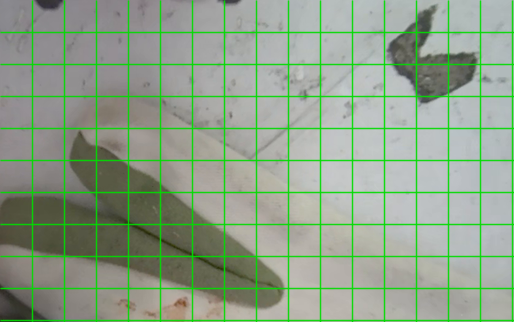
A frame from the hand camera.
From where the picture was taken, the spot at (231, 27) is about 139 millimetres away.
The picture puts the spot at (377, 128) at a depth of 159 millimetres.
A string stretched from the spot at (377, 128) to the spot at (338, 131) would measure 14 millimetres.
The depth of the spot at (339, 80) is 153 millimetres.
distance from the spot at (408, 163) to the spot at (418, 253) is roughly 31 millimetres
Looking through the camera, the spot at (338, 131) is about 154 millimetres away.
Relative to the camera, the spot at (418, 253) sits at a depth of 168 millimetres.
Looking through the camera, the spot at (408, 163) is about 164 millimetres away.
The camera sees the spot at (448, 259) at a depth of 173 millimetres.
